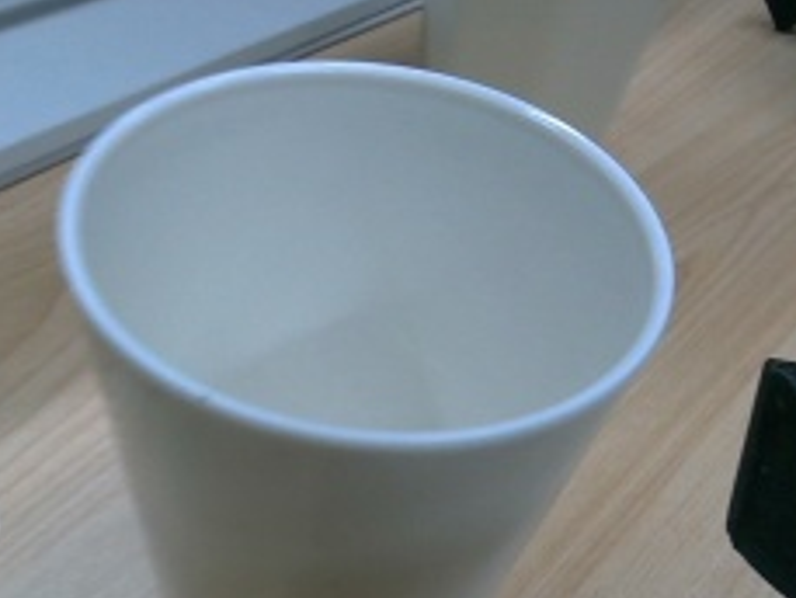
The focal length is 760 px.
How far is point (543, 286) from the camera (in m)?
0.122
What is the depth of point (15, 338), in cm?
21.8
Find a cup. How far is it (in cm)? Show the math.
Position in the image: (543, 43)
Opposite edges: (429, 62), (637, 62)
Size in the image = 637 − 429 = 208 px
Real size ≈ 6.9 cm
Distance = focal length × real size / size in the image = 760 × 6.9 / 208 = 25.2 cm
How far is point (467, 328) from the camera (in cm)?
13.7
